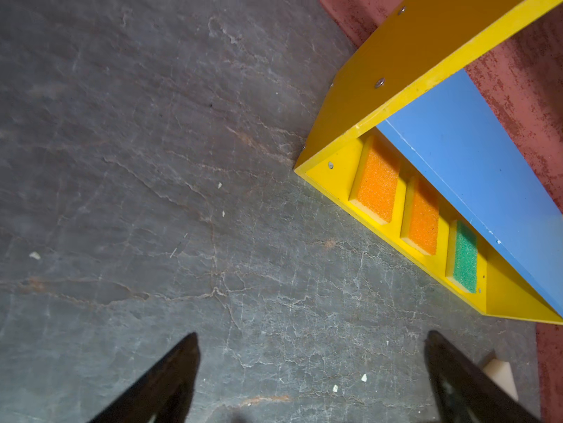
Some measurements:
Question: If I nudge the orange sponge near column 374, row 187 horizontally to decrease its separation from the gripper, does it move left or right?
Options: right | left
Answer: left

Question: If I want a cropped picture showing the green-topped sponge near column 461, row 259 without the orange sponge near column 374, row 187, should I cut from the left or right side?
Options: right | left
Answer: left

